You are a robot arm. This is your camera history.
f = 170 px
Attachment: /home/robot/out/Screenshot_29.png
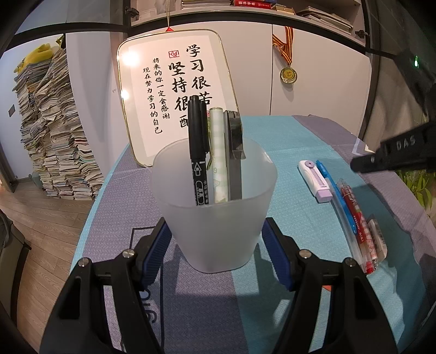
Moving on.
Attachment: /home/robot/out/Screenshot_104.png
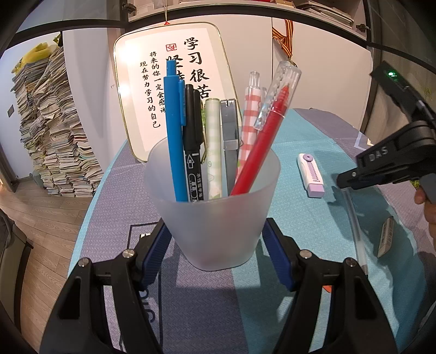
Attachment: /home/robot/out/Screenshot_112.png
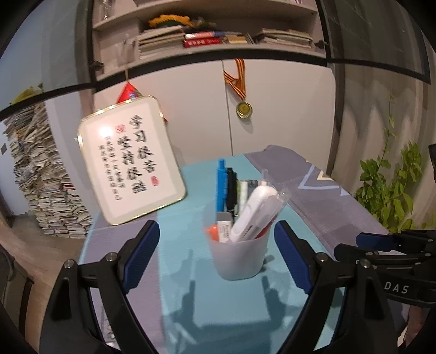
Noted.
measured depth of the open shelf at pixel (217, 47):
471 millimetres.
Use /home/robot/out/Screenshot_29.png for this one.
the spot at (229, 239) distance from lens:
89 millimetres.
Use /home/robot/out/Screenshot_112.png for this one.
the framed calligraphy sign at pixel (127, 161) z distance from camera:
303 millimetres.
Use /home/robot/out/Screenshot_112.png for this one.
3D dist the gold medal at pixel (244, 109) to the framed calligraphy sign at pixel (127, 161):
449 millimetres.
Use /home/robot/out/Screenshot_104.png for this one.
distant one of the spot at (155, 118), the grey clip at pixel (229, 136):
The spot at (155, 118).
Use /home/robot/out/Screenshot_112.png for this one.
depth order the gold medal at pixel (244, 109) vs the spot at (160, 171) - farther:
The gold medal at pixel (244, 109).
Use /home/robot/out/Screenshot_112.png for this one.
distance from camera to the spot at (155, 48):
469 millimetres.
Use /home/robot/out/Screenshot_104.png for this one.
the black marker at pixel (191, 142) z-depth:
101 millimetres.
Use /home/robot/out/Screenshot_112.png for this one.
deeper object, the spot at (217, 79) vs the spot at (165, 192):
The spot at (217, 79).
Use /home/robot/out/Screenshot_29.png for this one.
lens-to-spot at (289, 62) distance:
440 millimetres.
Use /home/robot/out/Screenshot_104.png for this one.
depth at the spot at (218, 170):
102 millimetres.
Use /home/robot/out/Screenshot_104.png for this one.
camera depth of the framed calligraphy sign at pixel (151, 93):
222 millimetres.
